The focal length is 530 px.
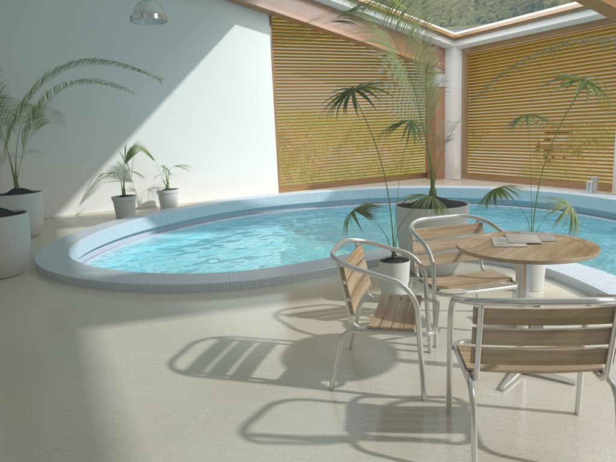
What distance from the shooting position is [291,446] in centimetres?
236

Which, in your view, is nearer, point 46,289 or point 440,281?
point 440,281

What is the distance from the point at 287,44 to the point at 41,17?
485cm

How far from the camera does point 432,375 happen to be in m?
2.95

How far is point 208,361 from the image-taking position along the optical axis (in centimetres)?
327

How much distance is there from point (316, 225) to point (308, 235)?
81 cm

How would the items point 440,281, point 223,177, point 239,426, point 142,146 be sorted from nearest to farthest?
point 239,426 → point 440,281 → point 142,146 → point 223,177

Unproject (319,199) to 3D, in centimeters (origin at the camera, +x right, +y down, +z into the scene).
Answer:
(23, -65, 1096)

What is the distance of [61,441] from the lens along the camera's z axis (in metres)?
2.48

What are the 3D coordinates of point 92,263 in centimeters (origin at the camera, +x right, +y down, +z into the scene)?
(-285, 43, 705)

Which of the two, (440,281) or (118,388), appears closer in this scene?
(118,388)

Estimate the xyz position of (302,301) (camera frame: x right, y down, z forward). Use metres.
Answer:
(-0.04, 0.57, 4.33)

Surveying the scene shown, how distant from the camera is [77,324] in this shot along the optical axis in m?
4.02

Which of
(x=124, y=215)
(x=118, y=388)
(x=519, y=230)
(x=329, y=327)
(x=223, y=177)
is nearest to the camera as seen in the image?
(x=118, y=388)

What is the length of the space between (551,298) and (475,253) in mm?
765

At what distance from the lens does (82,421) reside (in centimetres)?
264

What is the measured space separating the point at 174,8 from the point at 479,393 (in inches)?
371

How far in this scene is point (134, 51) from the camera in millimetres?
9779

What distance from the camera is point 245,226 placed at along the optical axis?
9.29 metres

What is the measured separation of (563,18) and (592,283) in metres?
7.36

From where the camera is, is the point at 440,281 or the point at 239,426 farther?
the point at 440,281

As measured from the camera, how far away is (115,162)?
32.6ft

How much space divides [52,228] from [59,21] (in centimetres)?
363
